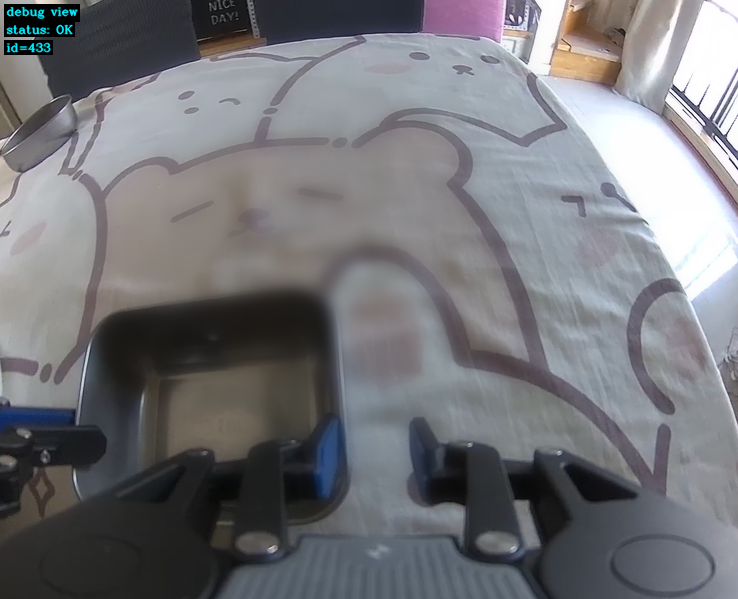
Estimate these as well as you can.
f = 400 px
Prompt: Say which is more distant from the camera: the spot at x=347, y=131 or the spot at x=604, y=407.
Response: the spot at x=347, y=131

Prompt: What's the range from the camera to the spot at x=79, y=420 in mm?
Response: 154 millimeters

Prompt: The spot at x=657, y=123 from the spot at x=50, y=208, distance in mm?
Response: 2696 millimeters

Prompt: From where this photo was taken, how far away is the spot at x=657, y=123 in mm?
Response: 1794 millimeters

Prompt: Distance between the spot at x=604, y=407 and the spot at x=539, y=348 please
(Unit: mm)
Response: 55 millimeters

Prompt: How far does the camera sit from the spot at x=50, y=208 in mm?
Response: 311 millimeters

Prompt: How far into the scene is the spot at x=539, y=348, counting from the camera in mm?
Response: 225 millimeters

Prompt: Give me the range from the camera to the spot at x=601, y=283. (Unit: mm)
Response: 250 millimeters

